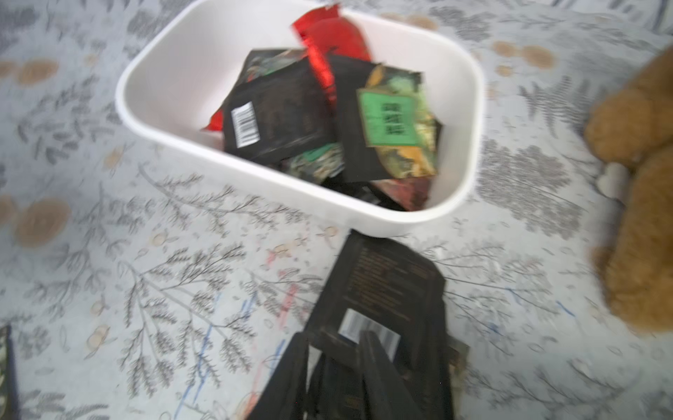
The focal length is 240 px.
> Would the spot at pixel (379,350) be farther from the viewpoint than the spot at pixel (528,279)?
no
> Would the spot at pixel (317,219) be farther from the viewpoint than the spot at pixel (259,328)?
yes
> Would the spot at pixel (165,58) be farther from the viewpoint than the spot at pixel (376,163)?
yes
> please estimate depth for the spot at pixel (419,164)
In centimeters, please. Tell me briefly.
17.9 cm or so.
